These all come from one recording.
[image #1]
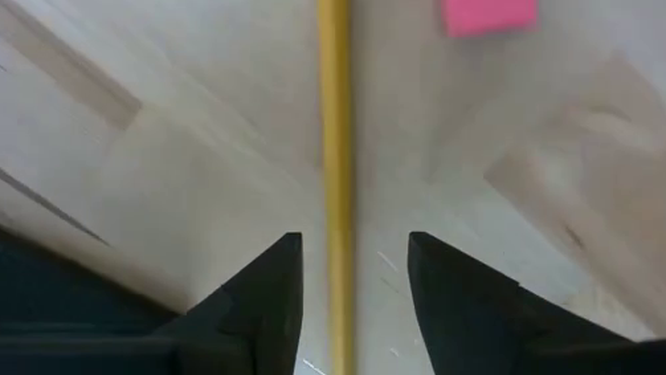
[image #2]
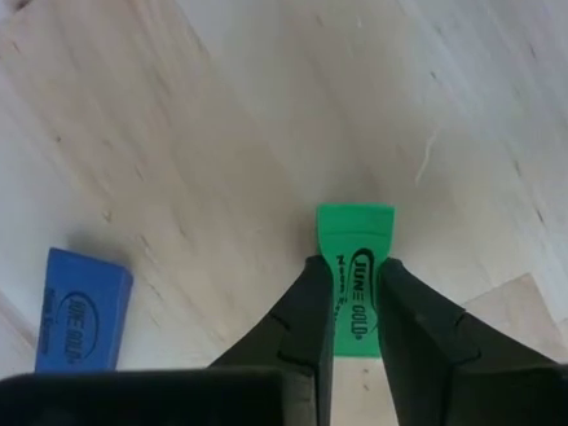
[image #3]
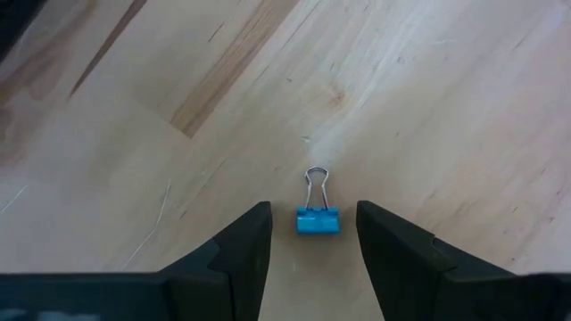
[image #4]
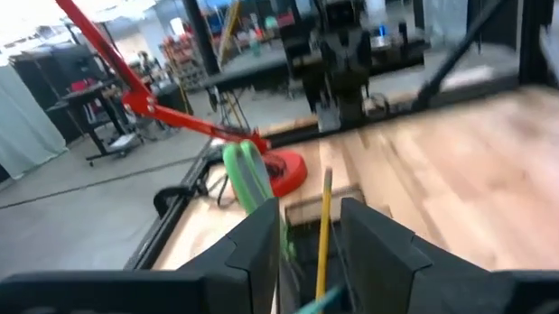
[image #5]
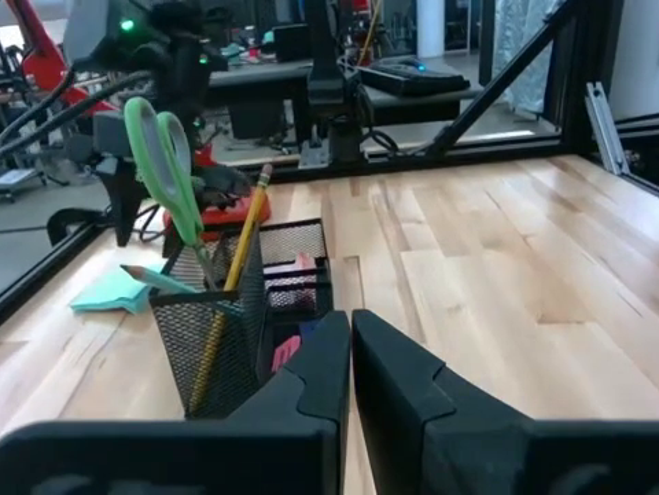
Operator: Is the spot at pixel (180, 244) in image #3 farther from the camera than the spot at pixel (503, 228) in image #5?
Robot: no
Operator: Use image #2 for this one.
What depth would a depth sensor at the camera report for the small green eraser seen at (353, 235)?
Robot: 0.107 m
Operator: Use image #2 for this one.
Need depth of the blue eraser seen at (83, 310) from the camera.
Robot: 0.121 m
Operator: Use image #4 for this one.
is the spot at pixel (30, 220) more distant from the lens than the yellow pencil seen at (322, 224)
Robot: yes
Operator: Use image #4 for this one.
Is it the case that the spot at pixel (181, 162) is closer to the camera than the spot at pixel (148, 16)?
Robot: yes
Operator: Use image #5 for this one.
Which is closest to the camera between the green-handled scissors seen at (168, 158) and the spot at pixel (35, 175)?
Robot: the green-handled scissors seen at (168, 158)
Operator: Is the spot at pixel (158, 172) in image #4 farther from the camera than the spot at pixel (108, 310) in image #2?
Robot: yes
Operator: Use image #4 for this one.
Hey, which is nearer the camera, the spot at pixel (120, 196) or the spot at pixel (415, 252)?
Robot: the spot at pixel (415, 252)
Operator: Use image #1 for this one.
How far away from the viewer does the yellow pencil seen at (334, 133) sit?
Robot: 0.107 m
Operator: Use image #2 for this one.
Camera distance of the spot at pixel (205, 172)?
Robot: 0.111 m
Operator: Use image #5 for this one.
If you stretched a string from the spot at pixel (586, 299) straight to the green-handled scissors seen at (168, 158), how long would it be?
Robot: 0.352 m
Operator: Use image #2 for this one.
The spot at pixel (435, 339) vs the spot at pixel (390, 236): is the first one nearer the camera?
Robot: yes
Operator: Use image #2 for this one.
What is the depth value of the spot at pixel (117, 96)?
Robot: 0.106 m
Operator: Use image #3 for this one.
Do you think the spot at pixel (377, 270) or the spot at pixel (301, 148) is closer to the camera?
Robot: the spot at pixel (377, 270)
